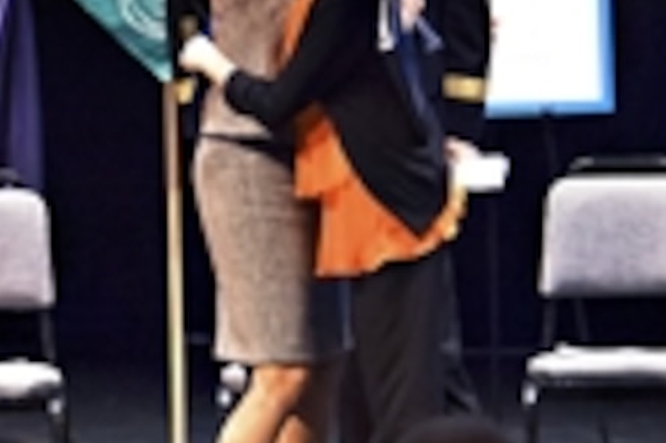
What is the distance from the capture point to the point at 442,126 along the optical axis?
1341 cm

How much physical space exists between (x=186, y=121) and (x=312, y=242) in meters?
1.42

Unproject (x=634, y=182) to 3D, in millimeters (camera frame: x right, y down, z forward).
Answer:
(664, -87, 14146)

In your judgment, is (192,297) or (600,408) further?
(192,297)

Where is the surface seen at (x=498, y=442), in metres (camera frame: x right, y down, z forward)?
(0.16, 0.21, 6.04)

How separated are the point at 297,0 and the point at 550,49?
183 inches

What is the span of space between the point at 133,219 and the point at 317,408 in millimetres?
7650

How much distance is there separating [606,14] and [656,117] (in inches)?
110

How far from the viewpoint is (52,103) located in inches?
789

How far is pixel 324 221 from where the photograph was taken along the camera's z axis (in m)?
12.3

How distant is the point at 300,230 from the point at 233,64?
0.36m

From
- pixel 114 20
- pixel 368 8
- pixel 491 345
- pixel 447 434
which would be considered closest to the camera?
pixel 447 434

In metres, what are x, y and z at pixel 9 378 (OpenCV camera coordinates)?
(-0.70, 0.34, 13.88)

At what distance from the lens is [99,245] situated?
20061 mm

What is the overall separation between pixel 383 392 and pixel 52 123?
7.47 meters

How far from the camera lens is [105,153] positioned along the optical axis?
20006mm

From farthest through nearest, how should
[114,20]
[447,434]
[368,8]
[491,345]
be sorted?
[491,345] → [114,20] → [368,8] → [447,434]

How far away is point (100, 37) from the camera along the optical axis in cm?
1985

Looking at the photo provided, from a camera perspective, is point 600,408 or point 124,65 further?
point 124,65

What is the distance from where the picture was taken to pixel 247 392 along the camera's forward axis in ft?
41.3

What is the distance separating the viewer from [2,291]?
14518 millimetres

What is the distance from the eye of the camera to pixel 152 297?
20.1 meters

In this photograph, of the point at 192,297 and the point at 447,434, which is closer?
the point at 447,434
